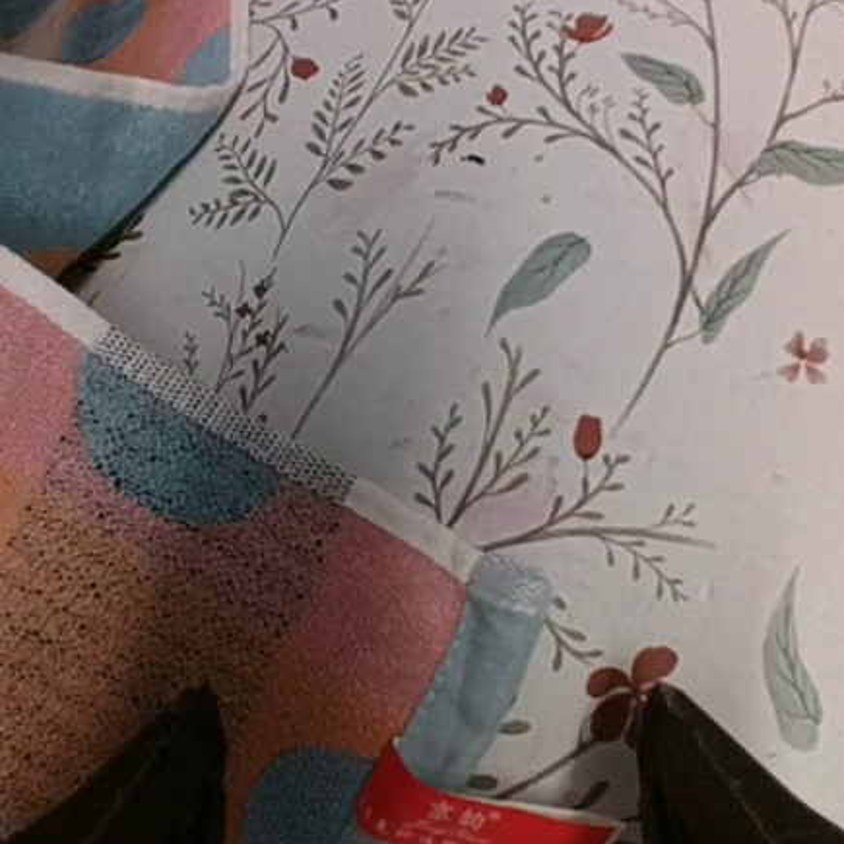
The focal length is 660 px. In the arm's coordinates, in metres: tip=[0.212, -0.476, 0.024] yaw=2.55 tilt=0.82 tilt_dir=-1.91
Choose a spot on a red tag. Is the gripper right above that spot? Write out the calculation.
Red tag: pixel (402, 811)
Where the gripper would land: (454, 712)
Error right in the picture ≈ -0.010 m
Error up in the picture ≈ -0.020 m
Picture right, in the arm's axes = (cos(yaw), sin(yaw)) = (cos(2.55), sin(2.55)) = (-0.830, 0.558)
Picture up, in the arm's axes = (-sin(yaw), cos(yaw)) = (-0.558, -0.830)
Move = error right · picture right + error up · picture up = -0.010 · (-0.830, 0.558) + (-0.020) · (-0.558, -0.830) = (0.019, 0.011) m
New position = tip + move = (0.212, -0.476) + (0.019, 0.011) = (0.231, -0.465) m
Length of the move = √(0.019² + 0.011²) = 0.022 m
Lined up (within 0.02 m)? 0.022 ≥ 0.02, so no
